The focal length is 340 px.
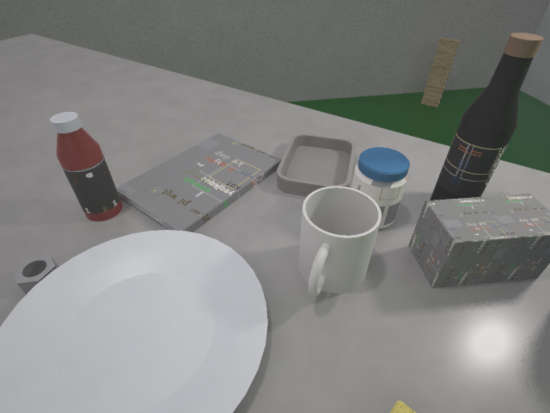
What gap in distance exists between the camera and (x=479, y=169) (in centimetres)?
42.5

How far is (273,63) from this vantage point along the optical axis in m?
2.407

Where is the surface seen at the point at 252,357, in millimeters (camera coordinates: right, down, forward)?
(-21, 138, 309)

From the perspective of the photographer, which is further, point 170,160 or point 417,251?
point 170,160

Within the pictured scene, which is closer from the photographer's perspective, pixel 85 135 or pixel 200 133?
pixel 85 135

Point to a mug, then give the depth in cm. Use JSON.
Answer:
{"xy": [341, 250], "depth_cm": 33.7}

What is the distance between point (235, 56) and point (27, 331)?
2312 millimetres

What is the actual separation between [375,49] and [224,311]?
8.483 ft

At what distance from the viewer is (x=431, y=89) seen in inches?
97.89

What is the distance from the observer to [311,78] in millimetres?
2529

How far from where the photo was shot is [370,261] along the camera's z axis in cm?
42.0

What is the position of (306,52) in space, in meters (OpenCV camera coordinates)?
(0.224, -1.094, 2.401)

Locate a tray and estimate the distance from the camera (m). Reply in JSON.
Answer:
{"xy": [315, 163], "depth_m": 0.580}

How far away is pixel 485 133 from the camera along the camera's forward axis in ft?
1.299

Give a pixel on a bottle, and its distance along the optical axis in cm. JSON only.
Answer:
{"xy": [85, 168], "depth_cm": 41.9}

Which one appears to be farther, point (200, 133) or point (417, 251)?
point (200, 133)

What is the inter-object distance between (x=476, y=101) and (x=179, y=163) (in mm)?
434

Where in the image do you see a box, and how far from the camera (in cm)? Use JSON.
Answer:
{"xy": [482, 240], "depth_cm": 34.1}

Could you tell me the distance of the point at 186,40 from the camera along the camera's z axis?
7.260 ft

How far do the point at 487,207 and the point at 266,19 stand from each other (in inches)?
87.90

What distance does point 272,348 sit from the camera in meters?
0.335
